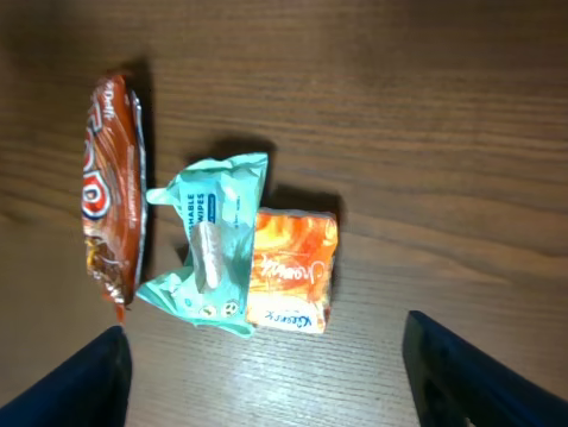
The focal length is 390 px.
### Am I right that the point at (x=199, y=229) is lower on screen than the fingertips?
No.

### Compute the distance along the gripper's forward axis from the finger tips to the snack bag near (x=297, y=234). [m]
Close to 0.135 m.

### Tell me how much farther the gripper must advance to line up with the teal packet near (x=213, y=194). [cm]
The teal packet near (x=213, y=194): 14.8 cm.

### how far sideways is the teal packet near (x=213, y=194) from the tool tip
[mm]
Maybe 27 mm left.

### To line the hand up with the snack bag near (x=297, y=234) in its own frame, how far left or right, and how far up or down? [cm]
It's 2.5 cm right and 3.9 cm down in the gripper's frame.

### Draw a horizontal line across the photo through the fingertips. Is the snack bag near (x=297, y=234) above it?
Yes.

